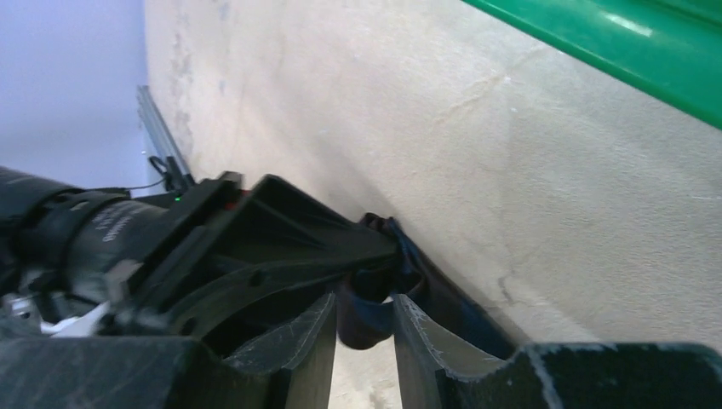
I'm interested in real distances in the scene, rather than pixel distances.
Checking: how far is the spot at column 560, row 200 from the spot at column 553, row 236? 14 mm
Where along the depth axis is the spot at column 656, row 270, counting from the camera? 117 mm
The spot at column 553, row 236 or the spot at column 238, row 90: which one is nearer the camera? the spot at column 553, row 236
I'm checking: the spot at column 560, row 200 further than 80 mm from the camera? yes
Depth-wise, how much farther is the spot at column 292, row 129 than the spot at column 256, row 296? 130 mm
